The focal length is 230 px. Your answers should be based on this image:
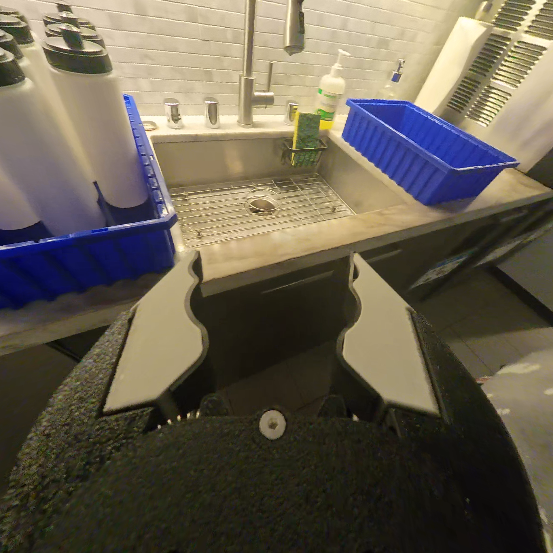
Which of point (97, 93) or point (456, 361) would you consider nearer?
point (456, 361)

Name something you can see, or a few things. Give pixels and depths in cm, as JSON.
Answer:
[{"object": "blue bin", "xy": [90, 263], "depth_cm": 27.8}, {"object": "tall faucet", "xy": [248, 75], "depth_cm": 61.8}, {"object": "paper towel roll", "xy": [454, 60], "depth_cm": 79.0}]

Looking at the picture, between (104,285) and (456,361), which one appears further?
(104,285)

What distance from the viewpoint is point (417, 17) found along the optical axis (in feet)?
2.50

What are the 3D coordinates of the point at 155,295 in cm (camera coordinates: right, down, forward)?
(-5.0, 0.8, 9.7)

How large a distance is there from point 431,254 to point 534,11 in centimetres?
78.7

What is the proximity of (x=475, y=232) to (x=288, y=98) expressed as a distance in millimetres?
776

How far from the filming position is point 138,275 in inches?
13.16

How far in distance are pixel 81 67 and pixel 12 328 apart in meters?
0.31

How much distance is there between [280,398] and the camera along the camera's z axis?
3.448 feet

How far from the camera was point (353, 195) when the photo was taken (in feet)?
2.56

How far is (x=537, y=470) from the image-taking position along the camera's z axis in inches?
5.82

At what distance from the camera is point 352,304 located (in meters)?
0.10

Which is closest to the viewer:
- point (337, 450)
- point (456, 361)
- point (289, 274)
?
point (337, 450)

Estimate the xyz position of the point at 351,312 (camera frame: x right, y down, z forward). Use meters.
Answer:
(0.033, 0.016, 0.102)

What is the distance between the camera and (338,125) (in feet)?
2.74

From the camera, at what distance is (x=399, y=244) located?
558 mm

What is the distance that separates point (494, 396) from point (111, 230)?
0.40m
